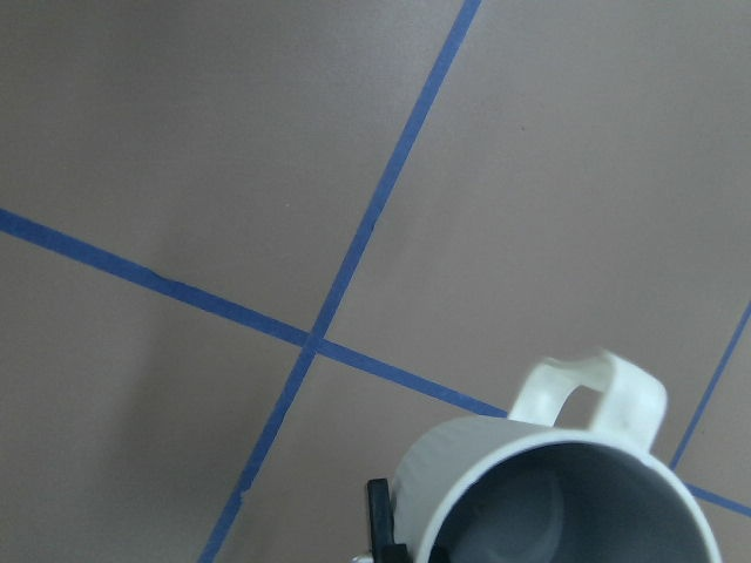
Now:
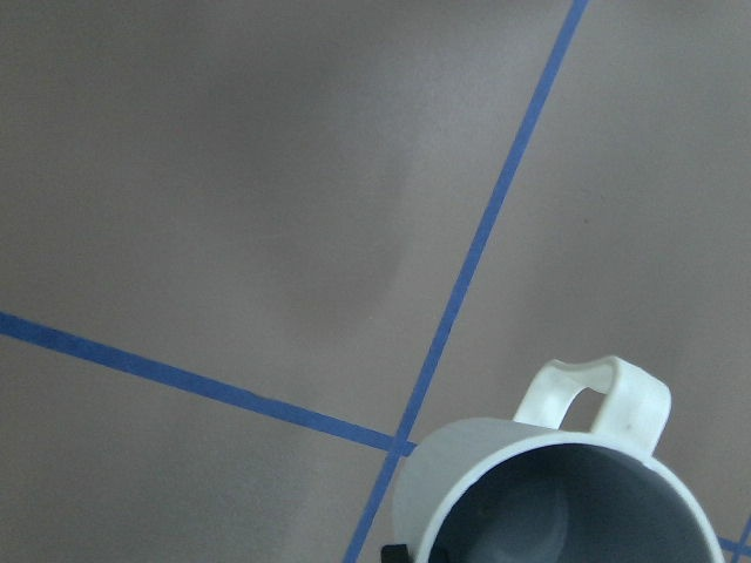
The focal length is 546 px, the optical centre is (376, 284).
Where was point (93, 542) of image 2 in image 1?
out of view
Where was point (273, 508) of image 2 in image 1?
[175, 396]
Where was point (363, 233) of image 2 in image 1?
[278, 110]
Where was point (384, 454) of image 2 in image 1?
[298, 350]
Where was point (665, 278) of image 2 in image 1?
[603, 196]
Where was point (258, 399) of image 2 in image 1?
[159, 278]
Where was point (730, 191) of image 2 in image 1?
[675, 113]
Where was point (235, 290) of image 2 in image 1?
[132, 156]
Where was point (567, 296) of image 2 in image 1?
[499, 203]
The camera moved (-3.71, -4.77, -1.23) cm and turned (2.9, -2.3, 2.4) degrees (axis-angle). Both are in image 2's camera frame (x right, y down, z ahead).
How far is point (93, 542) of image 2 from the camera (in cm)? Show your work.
In image 1: out of view, so can't triangulate
Depth by eye ≈ 28.1 cm
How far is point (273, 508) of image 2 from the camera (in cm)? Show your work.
In image 1: (175, 396)
Lens distortion: small
Without the rotation = (175, 396) rotated by (-2.9, 2.3, -2.4) degrees = (203, 431)
Parallax in y = 431 - 508 = -77 px
Pixels from centre = 431 - 284 = 147 px
Depth = (focal length * move down - pixels from centre * move ahead) / parallax = (546 * (-4.77) - 147 * (-1.23)) / (-77) = (-2604.42 - (-180.81)) / (-77) = -2423.61 / (-77) = 31.5 cm
